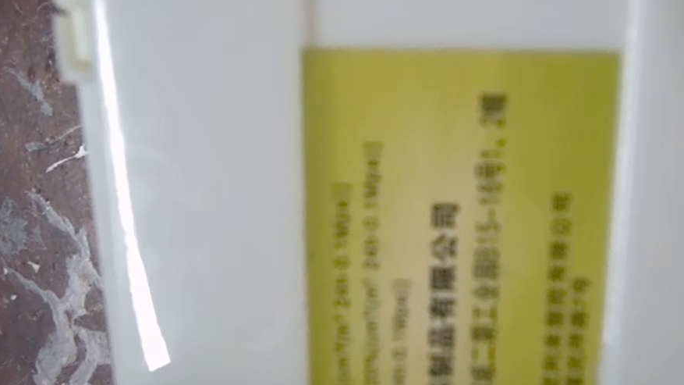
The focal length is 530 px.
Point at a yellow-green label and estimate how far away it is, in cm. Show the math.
Pixel: (460, 148)
Endpoints: (310, 352), (597, 352)
Apparent span = 597 - 310 = 287 px
True span: about 2.8 cm
Depth = focal length * true span / apparent span = 530 * 2.8 / 287 = 5.2 cm
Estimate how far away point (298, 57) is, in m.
0.05
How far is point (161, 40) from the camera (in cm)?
4.8
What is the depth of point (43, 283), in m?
0.19
